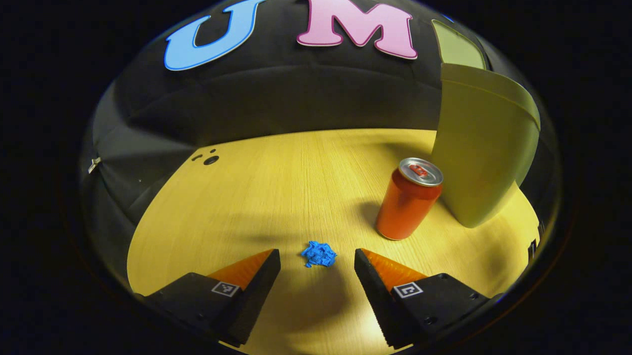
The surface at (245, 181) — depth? 318 mm
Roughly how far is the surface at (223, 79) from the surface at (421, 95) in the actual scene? 607 mm
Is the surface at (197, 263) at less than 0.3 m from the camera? Yes
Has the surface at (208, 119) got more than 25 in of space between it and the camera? No
